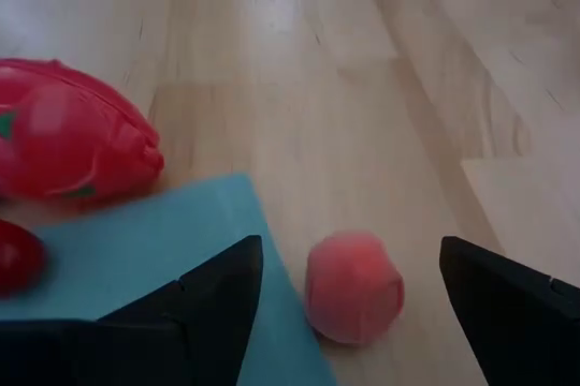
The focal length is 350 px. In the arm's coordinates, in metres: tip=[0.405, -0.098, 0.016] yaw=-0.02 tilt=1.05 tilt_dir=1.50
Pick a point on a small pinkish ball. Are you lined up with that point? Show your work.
Small pinkish ball: at (353, 288)
Spot straight below the gripper: (353, 257)
Offset right in the picture: about -0.001 m
Offset up in the picture: about -0.013 m
Picture right, in the arm's axes = (cos(yaw), sin(yaw)) = (cos(-0.02), sin(-0.02)) = (1.000, -0.020)
Picture up, in the arm's axes = (-sin(yaw), cos(yaw)) = (0.020, 1.000)
Move = offset right * picture right + offset up * picture up = -0.001 * (1.000, -0.020) + (-0.013) * (0.020, 1.000) = (-0.001, -0.013) m
Target = tip + move = (0.405, -0.098) + (-0.001, -0.013) = (0.404, -0.111) m
Distance to move = sqrt((-0.001)^2 + (-0.013)^2) = 0.013 m
Lined up (within 0.02 m)? 0.013 < 0.02, so yes
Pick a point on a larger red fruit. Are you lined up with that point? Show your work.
Larger red fruit: at (55, 145)
Spot straight below the gripper: (353, 257)
Offset right in the picture: about -0.091 m
Offset up in the picture: about 0.021 m
Picture right, in the arm's axes = (cos(yaw), sin(yaw)) = (cos(-0.02), sin(-0.02)) = (1.000, -0.020)
Picture up, in the arm's axes = (-sin(yaw), cos(yaw)) = (0.020, 1.000)
Move = offset right * picture right + offset up * picture up = -0.091 * (1.000, -0.020) + 0.021 * (0.020, 1.000) = (-0.091, 0.023) m
Target = tip + move = (0.405, -0.098) + (-0.091, 0.023) = (0.314, -0.075) m
Distance to move = sqrt((-0.091)^2 + 0.023^2) = 0.094 m
Lined up (within 0.02 m)? 0.094 >= 0.02, so no
